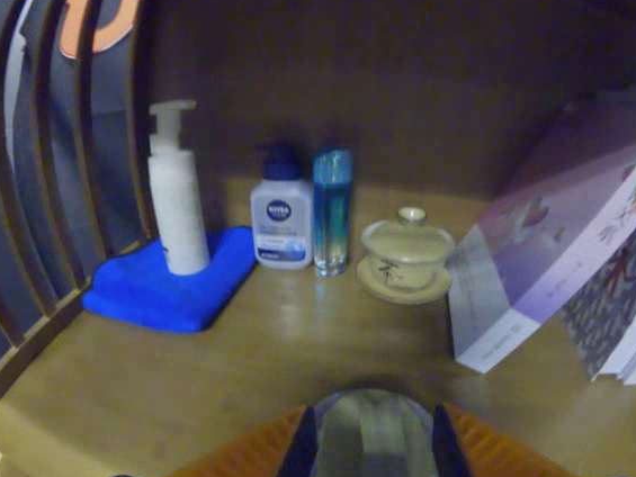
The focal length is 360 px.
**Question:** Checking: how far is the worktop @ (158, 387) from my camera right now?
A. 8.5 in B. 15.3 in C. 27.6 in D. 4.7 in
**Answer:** A

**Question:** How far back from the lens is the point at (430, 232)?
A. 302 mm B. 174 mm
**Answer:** A

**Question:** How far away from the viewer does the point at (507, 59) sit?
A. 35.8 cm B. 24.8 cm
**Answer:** B

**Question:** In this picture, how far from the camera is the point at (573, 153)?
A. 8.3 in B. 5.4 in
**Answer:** A

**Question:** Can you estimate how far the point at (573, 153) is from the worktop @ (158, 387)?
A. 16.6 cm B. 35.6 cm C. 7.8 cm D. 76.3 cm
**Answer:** B

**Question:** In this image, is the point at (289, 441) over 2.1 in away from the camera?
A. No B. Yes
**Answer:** B

